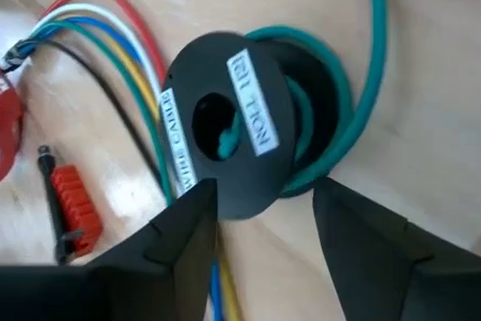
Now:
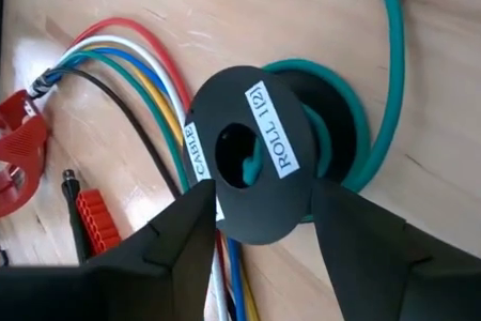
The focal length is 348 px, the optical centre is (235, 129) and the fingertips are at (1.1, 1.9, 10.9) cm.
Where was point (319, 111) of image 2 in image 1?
[301, 83]
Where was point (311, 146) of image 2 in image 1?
[292, 122]
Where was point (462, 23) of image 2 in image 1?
out of view
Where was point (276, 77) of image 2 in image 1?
[259, 46]
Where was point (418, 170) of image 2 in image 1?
[394, 140]
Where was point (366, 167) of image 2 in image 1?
[343, 139]
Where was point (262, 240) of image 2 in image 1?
[240, 215]
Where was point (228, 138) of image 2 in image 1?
[206, 108]
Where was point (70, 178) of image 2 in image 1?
[45, 153]
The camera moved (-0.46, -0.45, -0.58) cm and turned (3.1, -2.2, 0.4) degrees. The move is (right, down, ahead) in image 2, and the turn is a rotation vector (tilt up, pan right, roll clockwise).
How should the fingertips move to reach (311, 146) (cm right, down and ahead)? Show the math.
Match in image 1: (292, 122)
Lens distortion: small, but the point shifts too little to triangulate reliably
Estimated depth ≈ 11.3 cm
Right of the camera = (x - centre x) · depth / focal length = (311 - 235) · 11.3 / 348 = 2.5 cm
Down from the camera = (y - centre y) · depth / focal length = (146 - 129) · 11.3 / 348 = 0.6 cm
Offset = (right, down, depth) - fingertips = (2.5, 0.6, 11.3) - (1.1, 1.9, 10.9) = (1.4, -1.3, 0.4) cm
Between the fingers? maybe
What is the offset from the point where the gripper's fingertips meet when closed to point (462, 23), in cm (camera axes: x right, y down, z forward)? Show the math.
Match in image 1: out of view, so can't triangulate
Estimated depth ≈ 10.8 cm
Right of the camera = (x - centre x) · depth / focal length = (462 - 235) · 10.8 / 348 = 7.0 cm
Down from the camera = (y - centre y) · depth / focal length = (23 - 129) · 10.8 / 348 = -3.3 cm
Offset = (right, down, depth) - fingertips = (7.0, -3.3, 10.8) - (1.1, 1.9, 10.9) = (5.9, -5.2, -0.1) cm
Between the fingers? no
